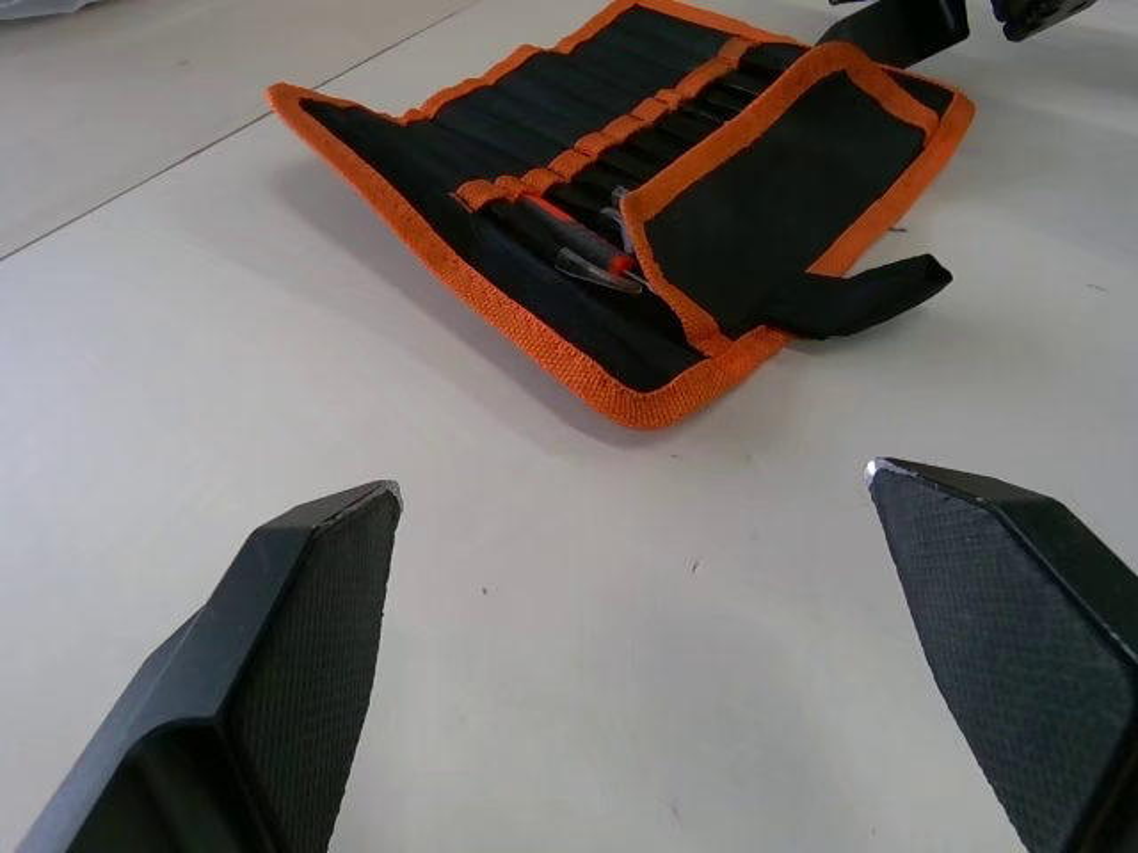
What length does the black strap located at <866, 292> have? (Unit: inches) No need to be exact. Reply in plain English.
Lengthwise, the black strap located at <866, 292> comes in at around 2 inches.
